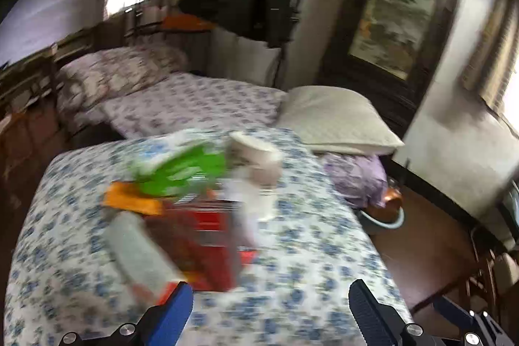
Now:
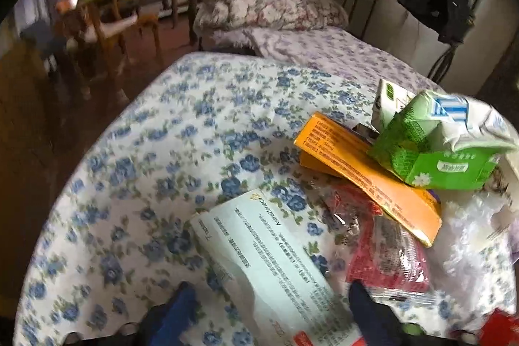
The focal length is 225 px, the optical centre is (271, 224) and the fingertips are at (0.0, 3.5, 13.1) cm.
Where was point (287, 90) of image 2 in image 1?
[118, 165]
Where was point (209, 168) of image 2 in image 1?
[81, 235]
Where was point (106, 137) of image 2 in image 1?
[22, 238]
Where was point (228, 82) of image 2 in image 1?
[81, 174]
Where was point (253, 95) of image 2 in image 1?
[97, 179]
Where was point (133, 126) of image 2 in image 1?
[34, 225]
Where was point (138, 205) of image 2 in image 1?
[53, 270]
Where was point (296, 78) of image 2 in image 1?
[122, 153]
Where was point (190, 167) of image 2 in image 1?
[72, 238]
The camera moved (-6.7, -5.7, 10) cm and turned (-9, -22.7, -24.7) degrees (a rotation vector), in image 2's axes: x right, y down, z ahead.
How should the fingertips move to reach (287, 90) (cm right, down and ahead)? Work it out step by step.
In image 1: (118, 165)
Lens distortion: too large to triangulate
Estimated depth ≈ 20.8 cm
Right of the camera ≈ 1.7 cm
Down from the camera ≈ -14.1 cm
From the fingertips = (right, down, depth) - fingertips = (1.7, -14.1, 20.8) - (0.0, 3.5, 13.1) = (1.7, -17.6, 7.7) cm
Between the fingers? no
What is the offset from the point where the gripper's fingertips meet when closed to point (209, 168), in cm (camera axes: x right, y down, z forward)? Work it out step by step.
In image 1: (81, 235)
Lens distortion: too large to triangulate
Estimated depth ≈ 15.5 cm
Right of the camera ≈ -4.5 cm
Down from the camera ≈ -4.0 cm
From the fingertips = (right, down, depth) - fingertips = (-4.5, -4.0, 15.5) - (0.0, 3.5, 13.1) = (-4.5, -7.5, 2.4) cm
Between the fingers? no
